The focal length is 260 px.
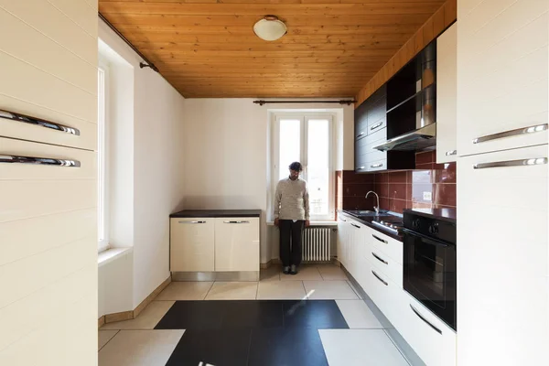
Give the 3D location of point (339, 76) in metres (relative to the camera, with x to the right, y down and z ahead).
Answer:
(0.76, -1.24, 3.00)

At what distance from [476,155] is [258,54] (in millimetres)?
2041

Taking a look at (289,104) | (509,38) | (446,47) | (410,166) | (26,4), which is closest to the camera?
(26,4)

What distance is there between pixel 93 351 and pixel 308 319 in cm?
179

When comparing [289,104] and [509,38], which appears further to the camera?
[289,104]

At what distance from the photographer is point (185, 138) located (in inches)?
148

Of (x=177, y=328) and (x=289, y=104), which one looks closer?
(x=177, y=328)

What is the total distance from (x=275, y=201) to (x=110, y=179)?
6.51 feet

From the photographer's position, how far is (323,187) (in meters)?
4.06

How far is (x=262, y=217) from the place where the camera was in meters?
3.67

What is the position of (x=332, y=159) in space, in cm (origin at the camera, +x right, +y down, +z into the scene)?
(92, -37, 406)

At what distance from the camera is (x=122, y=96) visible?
2.35 m

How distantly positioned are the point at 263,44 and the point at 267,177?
192 centimetres

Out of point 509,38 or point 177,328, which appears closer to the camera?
point 509,38

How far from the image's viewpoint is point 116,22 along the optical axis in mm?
1992

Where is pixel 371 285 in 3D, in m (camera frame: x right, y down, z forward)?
(0.92, 0.97, 2.44)

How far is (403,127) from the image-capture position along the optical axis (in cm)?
258

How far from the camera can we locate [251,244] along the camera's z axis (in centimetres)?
325

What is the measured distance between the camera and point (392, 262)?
2.04 m

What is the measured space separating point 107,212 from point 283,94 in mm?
2564

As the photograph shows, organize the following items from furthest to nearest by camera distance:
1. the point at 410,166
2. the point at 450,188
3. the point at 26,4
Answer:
1. the point at 410,166
2. the point at 450,188
3. the point at 26,4

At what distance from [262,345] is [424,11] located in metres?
2.78

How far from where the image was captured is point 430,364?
1.55 meters
